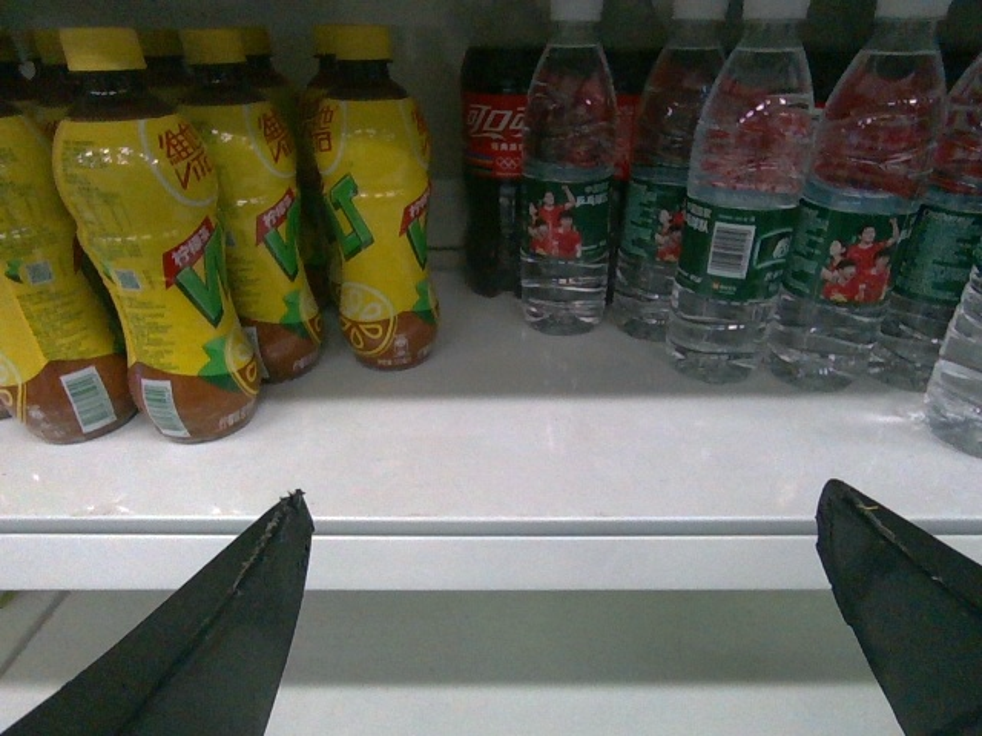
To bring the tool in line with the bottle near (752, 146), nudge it right.
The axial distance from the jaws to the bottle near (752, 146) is 10.9 in.
